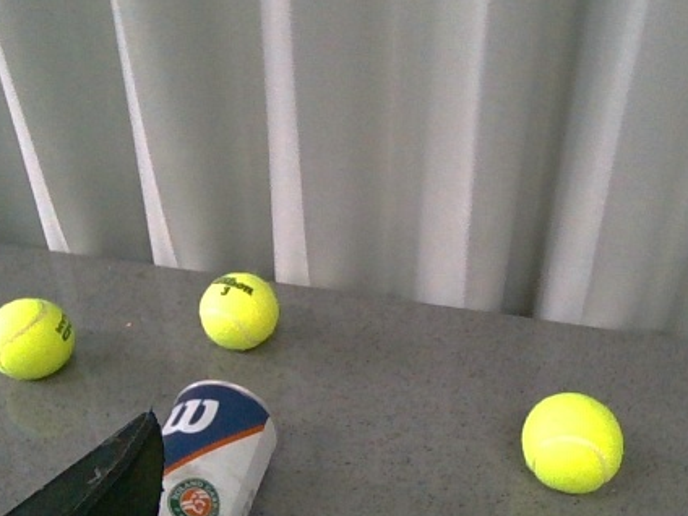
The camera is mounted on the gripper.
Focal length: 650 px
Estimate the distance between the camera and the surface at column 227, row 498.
37.0 cm

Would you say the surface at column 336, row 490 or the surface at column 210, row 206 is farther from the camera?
the surface at column 210, row 206

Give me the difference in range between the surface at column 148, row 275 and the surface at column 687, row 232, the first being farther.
12.7 cm

